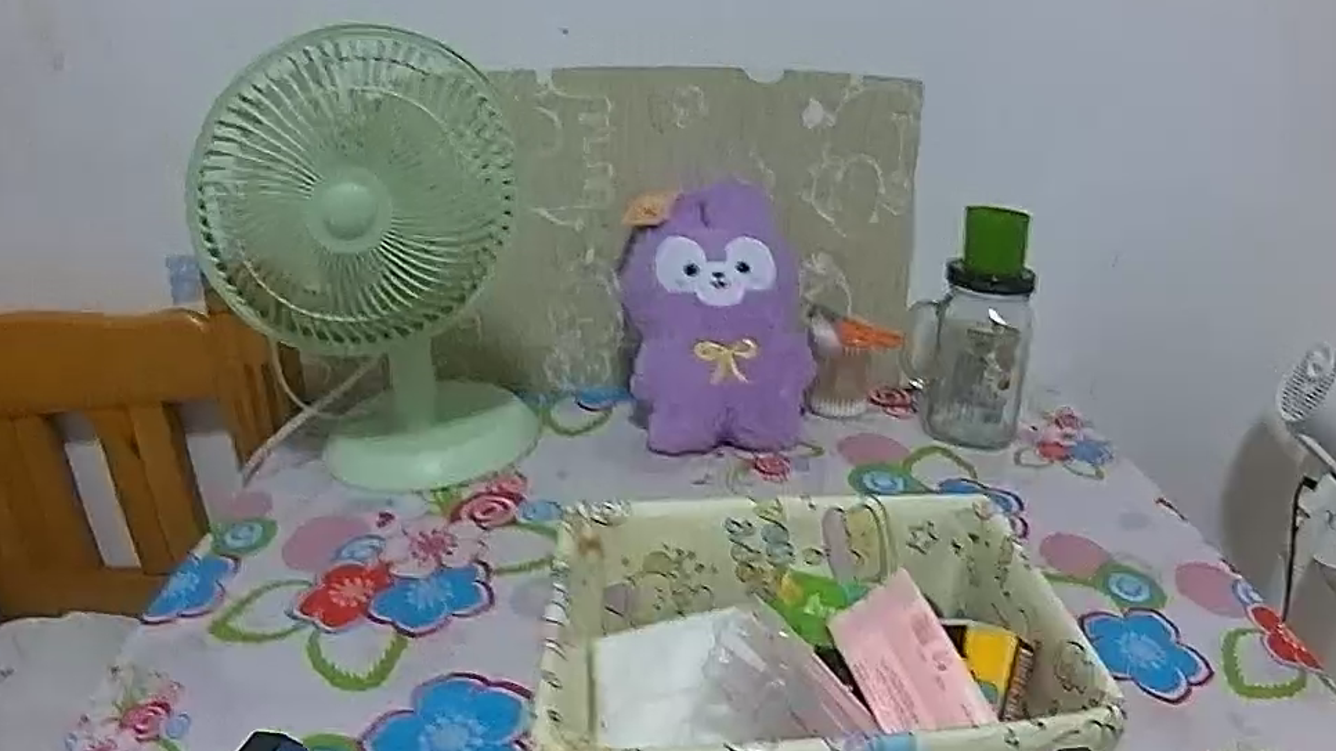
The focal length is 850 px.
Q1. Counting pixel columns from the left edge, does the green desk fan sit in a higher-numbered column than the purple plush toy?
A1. no

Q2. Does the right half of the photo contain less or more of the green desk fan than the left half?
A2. less

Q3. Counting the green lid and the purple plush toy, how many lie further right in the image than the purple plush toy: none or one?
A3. one

